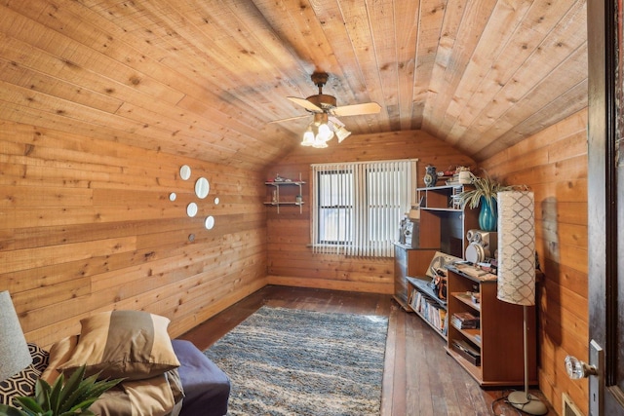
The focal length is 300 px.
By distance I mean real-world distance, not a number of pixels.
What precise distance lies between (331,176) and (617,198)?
14.2ft

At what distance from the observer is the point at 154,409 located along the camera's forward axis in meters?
1.42

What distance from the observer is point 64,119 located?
2092 millimetres

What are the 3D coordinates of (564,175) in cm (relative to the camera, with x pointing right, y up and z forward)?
(170, 22, 203)

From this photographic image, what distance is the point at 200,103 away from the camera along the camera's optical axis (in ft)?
8.62

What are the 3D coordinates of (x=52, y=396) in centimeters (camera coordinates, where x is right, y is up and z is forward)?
(-87, -63, 101)

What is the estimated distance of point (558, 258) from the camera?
211cm

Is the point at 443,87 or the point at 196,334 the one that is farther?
the point at 196,334

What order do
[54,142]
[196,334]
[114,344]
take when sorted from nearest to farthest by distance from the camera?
[114,344]
[54,142]
[196,334]

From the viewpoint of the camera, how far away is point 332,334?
3262mm

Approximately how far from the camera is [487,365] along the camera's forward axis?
2375mm

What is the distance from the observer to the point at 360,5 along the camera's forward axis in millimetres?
1551

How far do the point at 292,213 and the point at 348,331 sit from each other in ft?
7.79

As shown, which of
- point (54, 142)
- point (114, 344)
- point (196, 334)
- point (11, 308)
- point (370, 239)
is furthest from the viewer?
point (370, 239)

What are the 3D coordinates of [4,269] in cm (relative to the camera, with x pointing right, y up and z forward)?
(-189, -38, 185)

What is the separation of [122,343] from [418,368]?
2.29m

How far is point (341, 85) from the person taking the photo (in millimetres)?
2598

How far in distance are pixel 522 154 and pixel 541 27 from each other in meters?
1.56

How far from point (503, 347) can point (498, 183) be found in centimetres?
157

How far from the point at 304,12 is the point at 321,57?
1.64ft

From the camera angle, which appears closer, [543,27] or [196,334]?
[543,27]

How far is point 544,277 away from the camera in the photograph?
2.29 meters
